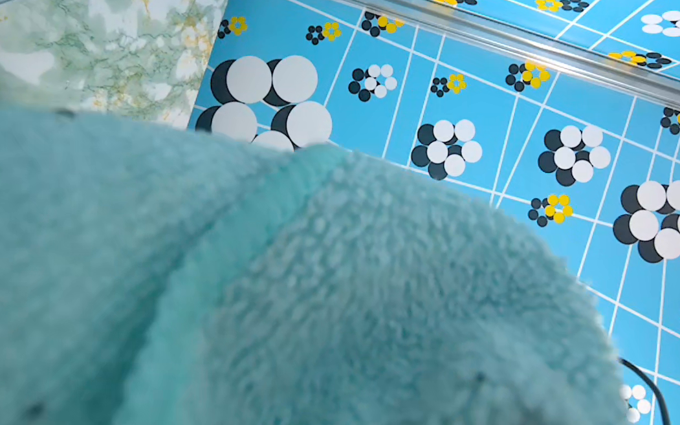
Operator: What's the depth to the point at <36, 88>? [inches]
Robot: 16 in.
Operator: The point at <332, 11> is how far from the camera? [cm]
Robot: 72 cm.
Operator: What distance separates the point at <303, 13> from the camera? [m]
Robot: 0.73 m.
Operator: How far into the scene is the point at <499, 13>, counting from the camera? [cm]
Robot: 65 cm.
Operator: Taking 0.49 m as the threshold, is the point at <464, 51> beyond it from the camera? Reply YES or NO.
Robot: YES.
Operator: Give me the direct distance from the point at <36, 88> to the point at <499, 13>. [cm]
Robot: 61 cm.
